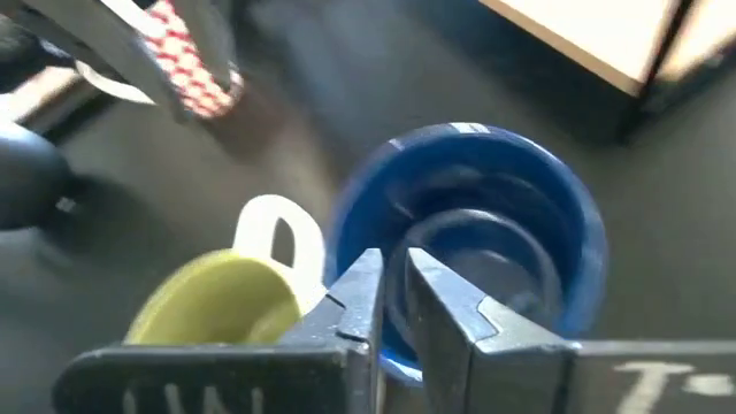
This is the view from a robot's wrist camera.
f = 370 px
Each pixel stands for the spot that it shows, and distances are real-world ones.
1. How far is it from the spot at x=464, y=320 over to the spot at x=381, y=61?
11.7 inches
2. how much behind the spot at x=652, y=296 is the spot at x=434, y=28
5.4 inches
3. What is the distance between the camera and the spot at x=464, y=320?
2.6 inches
